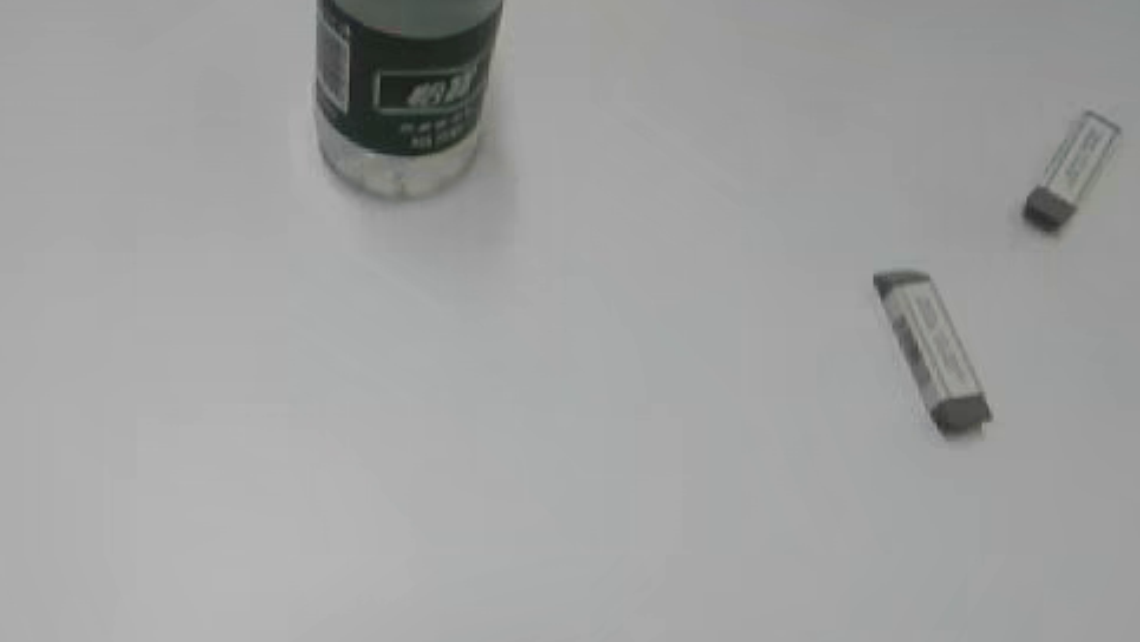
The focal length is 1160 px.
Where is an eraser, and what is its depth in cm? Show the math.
Location: (914, 305)
Endpoints: (901, 272), (968, 430)
Span in the image = √((968 − 901)² + (430 − 272)²) = 172 px
Real span ≈ 6.2 cm
Depth = focal length × real span / span in the image = 1160 × 6.2 / 172 = 41.8 cm
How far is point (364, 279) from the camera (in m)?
0.40
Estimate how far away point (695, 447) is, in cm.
38.2
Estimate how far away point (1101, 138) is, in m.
0.44
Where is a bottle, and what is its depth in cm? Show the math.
Location: (409, 20)
Endpoints: (317, 71), (487, 75)
Span in the image = √((487 − 317)² + (75 − 71)²) = 170 px
Real span ≈ 5.4 cm
Depth = focal length × real span / span in the image = 1160 × 5.4 / 170 = 36.8 cm
